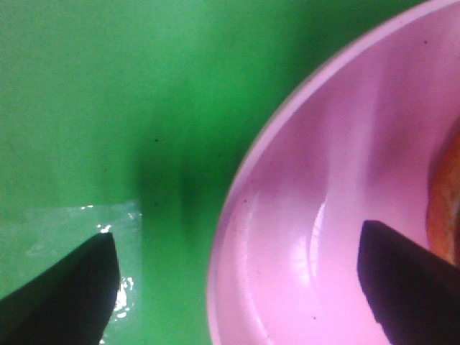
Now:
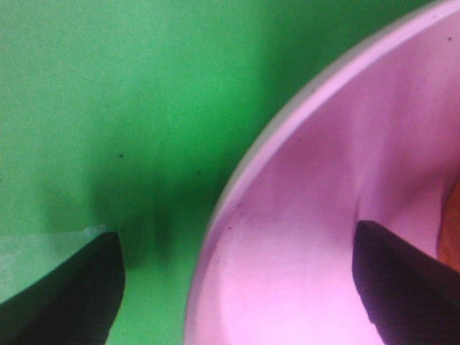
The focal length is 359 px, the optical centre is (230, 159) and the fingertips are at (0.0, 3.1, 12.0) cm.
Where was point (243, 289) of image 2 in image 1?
[256, 257]
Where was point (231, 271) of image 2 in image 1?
[246, 240]
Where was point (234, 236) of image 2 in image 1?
[249, 208]
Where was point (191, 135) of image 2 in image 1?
[214, 123]
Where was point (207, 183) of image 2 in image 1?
[226, 164]
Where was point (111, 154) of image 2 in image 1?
[148, 138]
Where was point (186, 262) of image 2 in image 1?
[207, 233]
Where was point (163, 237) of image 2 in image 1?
[189, 210]
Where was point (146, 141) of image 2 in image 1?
[176, 128]
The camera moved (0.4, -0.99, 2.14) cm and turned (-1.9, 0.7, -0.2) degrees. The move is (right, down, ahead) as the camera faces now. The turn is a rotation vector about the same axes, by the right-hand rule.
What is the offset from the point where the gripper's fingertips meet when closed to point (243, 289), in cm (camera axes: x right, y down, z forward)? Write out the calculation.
Same point in image 1: (256, 257)
Lens distortion: small
With the camera's turn undone = (256, 257) rotated by (1.9, -0.7, 0.2) degrees = (251, 244)
Disparity in y = 244 - 289 = -45 px
Pixels from centre = 244 - 159 = 85 px
Depth = (focal length × move down - pixels from centre × move ahead) / disparity = (359 × (-0.99) - 85 × 2.14) / (-45) = (-355.41 - 181.9) / (-45) = -537.31 / (-45) = 11.9 cm
Right of the camera = (x - centre x) × depth / focal length = (243 - 230) × 11.9 / 359 = 0.4 cm
Down from the camera = (y - centre y) × depth / focal length = (289 - 159) × 11.9 / 359 = 4.3 cm
Offset = (right, down, depth) - fingertips = (0.4, 4.3, 11.9) - (0.0, 3.1, 12.0) = (0.4, 1.2, -0.1) cm
Between the fingers? maybe
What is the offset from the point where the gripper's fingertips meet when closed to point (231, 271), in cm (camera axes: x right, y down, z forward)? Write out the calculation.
Same point in image 1: (246, 240)
Lens distortion: small
With the camera's turn undone = (246, 240) rotated by (1.9, -0.7, 0.2) degrees = (241, 228)
Disparity in y = 228 - 271 = -43 px
Pixels from centre = 228 - 159 = 69 px
Depth = (focal length × move down - pixels from centre × move ahead) / disparity = (359 × (-0.99) - 69 × 2.14) / (-43) = (-355.41 - 147.66) / (-43) = -503.07 / (-43) = 11.7 cm
Right of the camera = (x - centre x) × depth / focal length = (231 - 230) × 11.7 / 359 = 0.0 cm
Down from the camera = (y - centre y) × depth / focal length = (271 - 159) × 11.7 / 359 = 3.7 cm
Offset = (right, down, depth) - fingertips = (0.0, 3.7, 11.7) - (0.0, 3.1, 12.0) = (0.0, 0.6, -0.3) cm
Between the fingers? yes
